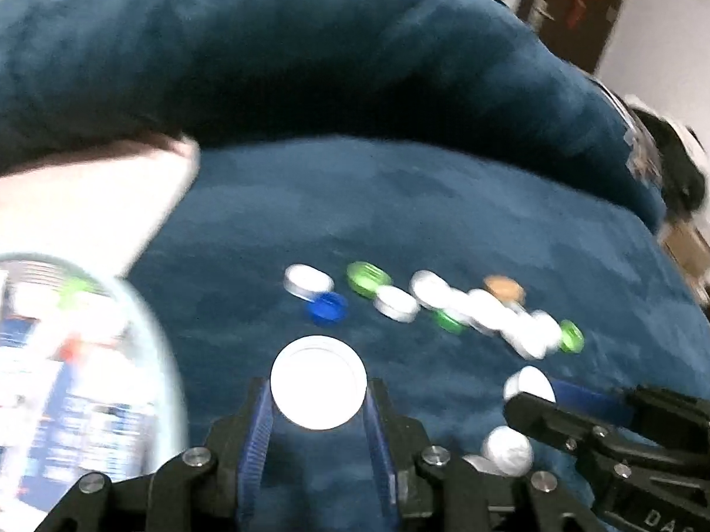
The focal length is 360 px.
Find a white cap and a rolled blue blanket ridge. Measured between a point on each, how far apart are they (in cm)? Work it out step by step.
White cap: pixel (318, 384), depth ≈ 11.9 cm
Rolled blue blanket ridge: pixel (235, 54), depth ≈ 35.5 cm
Difference across the image ≈ 33.7 cm
Depth difference = 35.5 - 11.9 = 23.6 cm
Distance = sqrt(difference across the image^2 + depth difference^2) = sqrt(33.7^2 + 23.6^2) = 41.1 cm
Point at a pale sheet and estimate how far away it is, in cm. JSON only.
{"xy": [47, 207], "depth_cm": 32.9}
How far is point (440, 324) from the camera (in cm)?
30.0
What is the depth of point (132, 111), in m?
0.373
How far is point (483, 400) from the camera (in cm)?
25.6
